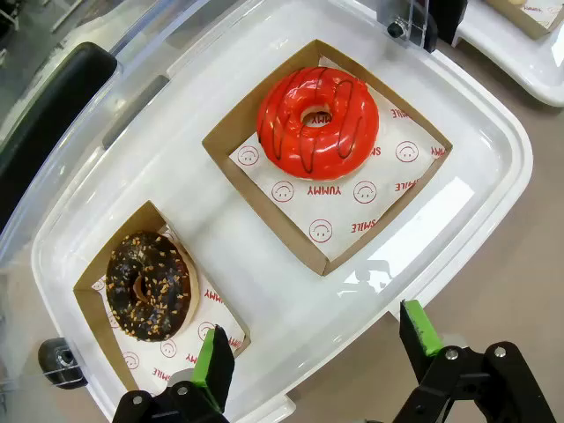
How far from the camera would you say the spot at pixel x=433, y=349 is? Tell me briefly.
=> I'd say 0.092 metres.
Give me the range from the camera to the spot at pixel x=327, y=55. Tell me briefly.
=> It's roughly 0.255 metres from the lens.
What's the depth to the spot at pixel x=293, y=159? Tell me briefly.
=> 0.224 metres, roughly.
Can you tell how far the spot at pixel x=106, y=361 is from the camera? Tell me briefly.
=> Roughly 0.259 metres from the viewpoint.
If I'm looking through this camera, how far away is the spot at pixel x=499, y=22? Tell me briefly.
=> About 0.217 metres.
Camera-to-spot at pixel x=508, y=154 range? Tell me briefly.
=> It's 0.204 metres away.
Find the depth of the spot at pixel x=261, y=106. Tell me briefly.
=> The camera is 0.244 metres from the spot at pixel x=261, y=106.
How long would a straight line from the spot at pixel x=508, y=154 to the spot at pixel x=327, y=55 be? Tell me briefly.
=> I get 0.173 metres.
